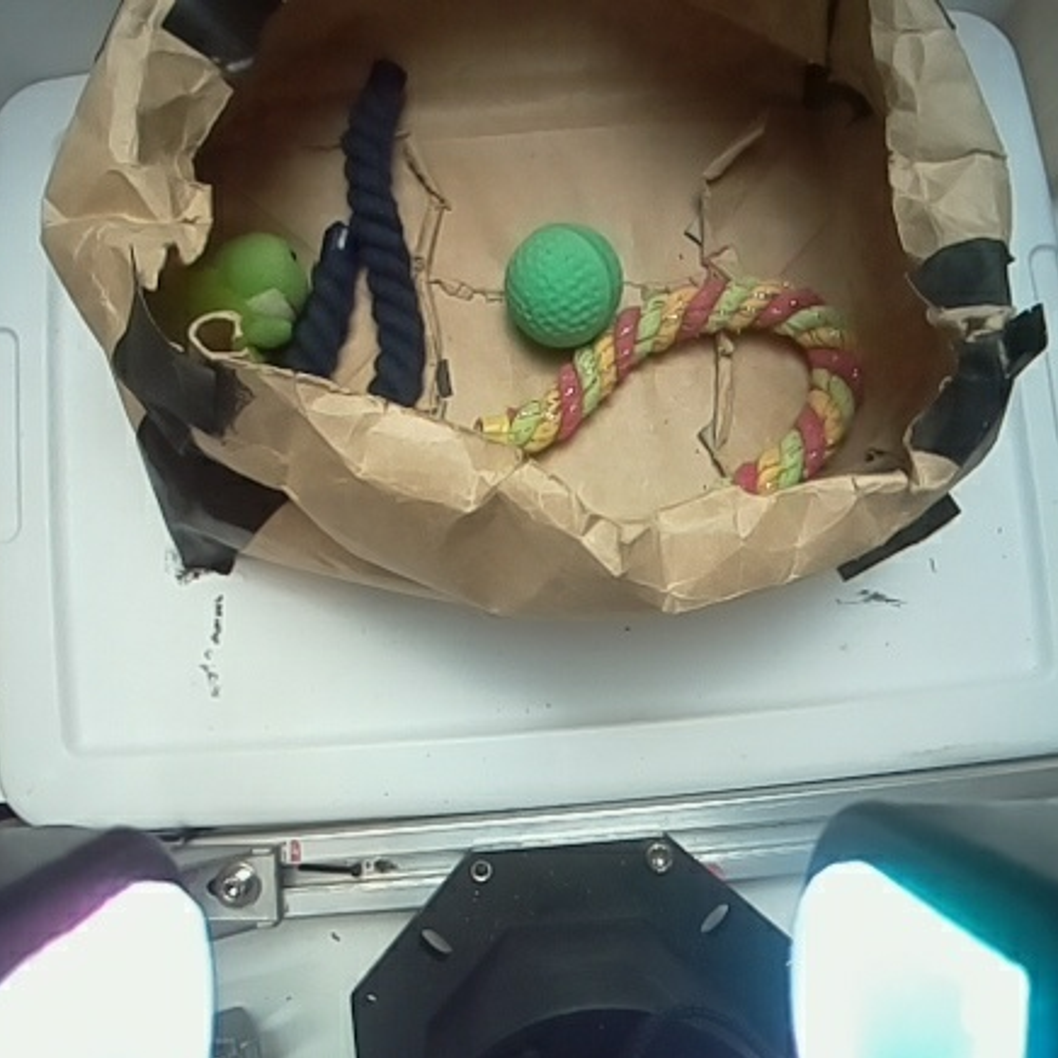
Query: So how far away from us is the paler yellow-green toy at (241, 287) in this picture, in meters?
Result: about 0.265 m
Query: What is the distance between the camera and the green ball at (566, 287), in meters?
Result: about 0.274 m
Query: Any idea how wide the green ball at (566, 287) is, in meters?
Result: about 0.042 m
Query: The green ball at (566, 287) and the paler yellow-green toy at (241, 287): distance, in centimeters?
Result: about 11.0 cm
